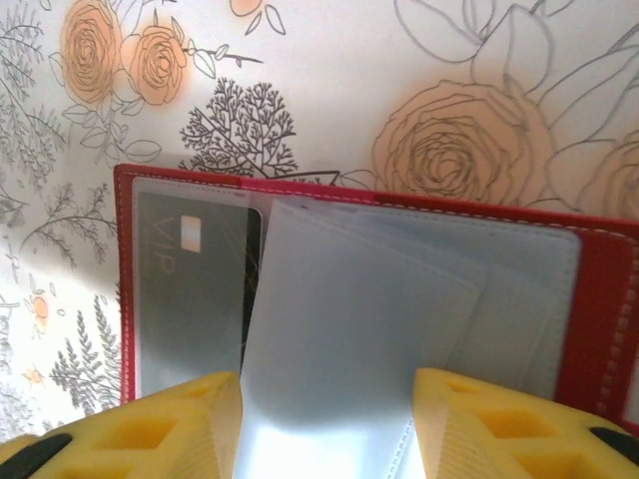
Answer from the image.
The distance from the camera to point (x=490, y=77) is 8 cm.
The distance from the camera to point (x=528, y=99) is 8 cm.
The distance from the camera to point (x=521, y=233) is 8 cm.
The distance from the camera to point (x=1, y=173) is 20 cm.
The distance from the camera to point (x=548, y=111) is 8 cm.
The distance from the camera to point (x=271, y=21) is 11 cm.
